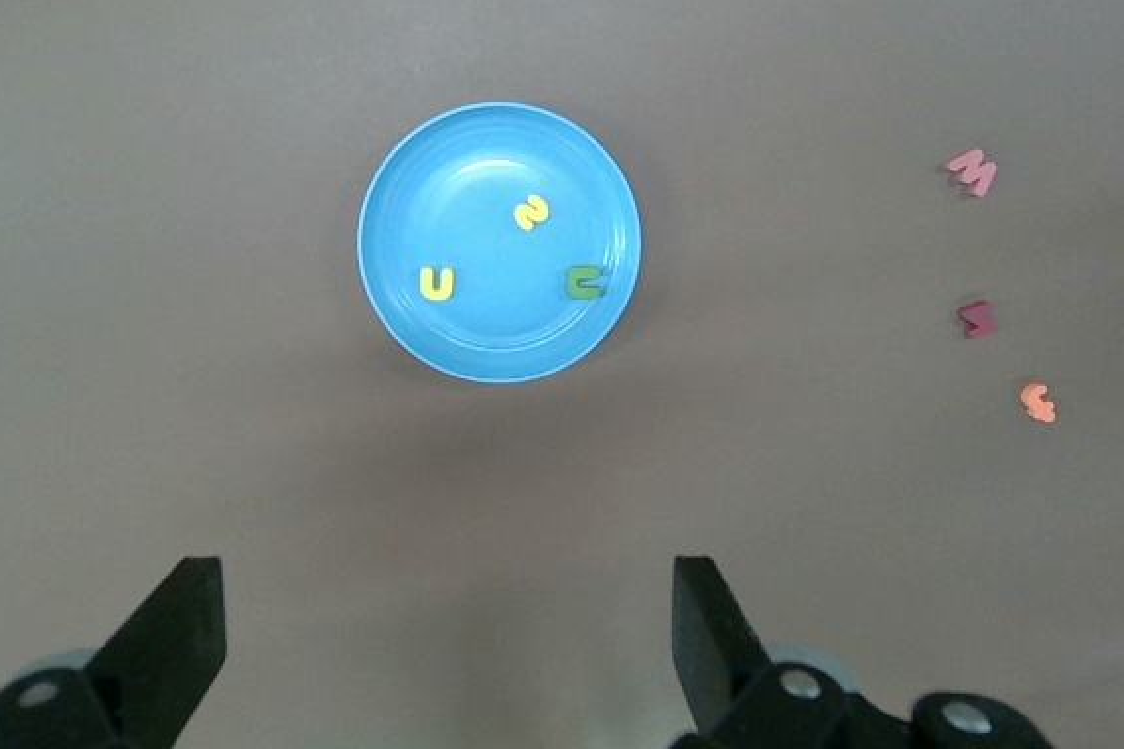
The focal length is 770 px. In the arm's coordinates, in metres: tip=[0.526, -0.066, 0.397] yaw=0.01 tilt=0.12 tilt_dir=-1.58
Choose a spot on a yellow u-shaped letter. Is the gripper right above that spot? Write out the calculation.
Yellow u-shaped letter: pixel (434, 290)
Where the gripper would land: (485, 259)
Offset right in the image ≈ -0.037 m
Offset up in the image ≈ -0.022 m
Image right, in the arm's axes = (cos(yaw), sin(yaw)) = (cos(0.01), sin(0.01)) = (1.000, 0.010)
Image up, in the arm's axes = (-sin(yaw), cos(yaw)) = (-0.010, 1.000)
Move = offset right * image right + offset up * image up = -0.037 * (1.000, 0.010) + (-0.022) * (-0.010, 1.000) = (-0.037, -0.022) m
New position = tip + move = (0.526, -0.066) + (-0.037, -0.022) = (0.489, -0.088) m
Length of the move = sqrt((-0.037)^2 + (-0.022)^2) = 0.043 m
Lined up (within 0.02 m)? 0.043 >= 0.02, so no
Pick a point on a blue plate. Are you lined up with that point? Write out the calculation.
Blue plate: pixel (499, 231)
Where the gripper would land: (485, 259)
Offset right in the image ≈ 0.010 m
Offset up in the image ≈ 0.020 m
Image right, in the arm's axes = (cos(yaw), sin(yaw)) = (cos(0.01), sin(0.01)) = (1.000, 0.010)
Image up, in the arm's axes = (-sin(yaw), cos(yaw)) = (-0.010, 1.000)
Move = offset right * image right + offset up * image up = 0.010 * (1.000, 0.010) + 0.020 * (-0.010, 1.000) = (0.010, 0.020) m
New position = tip + move = (0.526, -0.066) + (0.010, 0.020) = (0.536, -0.046) m
Length of the move = sqrt(0.010^2 + 0.020^2) = 0.022 m
Lined up (within 0.02 m)? 0.022 >= 0.02, so no
